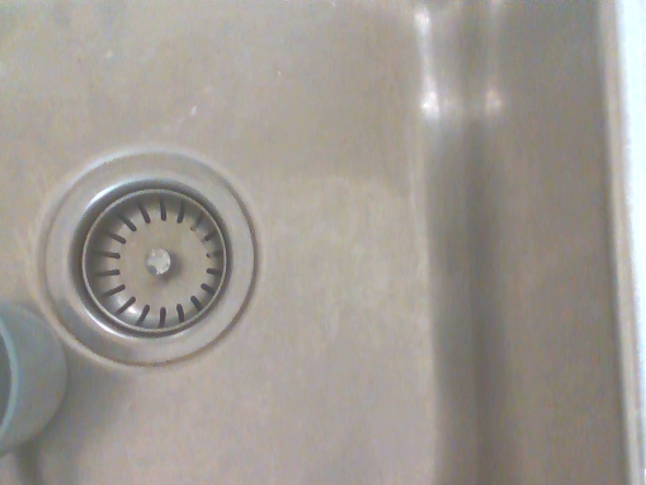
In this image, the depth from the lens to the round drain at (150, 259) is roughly 41 centimetres.
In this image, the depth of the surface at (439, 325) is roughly 39 centimetres.
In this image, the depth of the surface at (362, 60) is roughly 40 centimetres.
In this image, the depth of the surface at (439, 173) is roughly 39 centimetres.
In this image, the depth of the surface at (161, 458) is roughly 39 centimetres.
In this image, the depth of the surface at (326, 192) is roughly 40 centimetres.
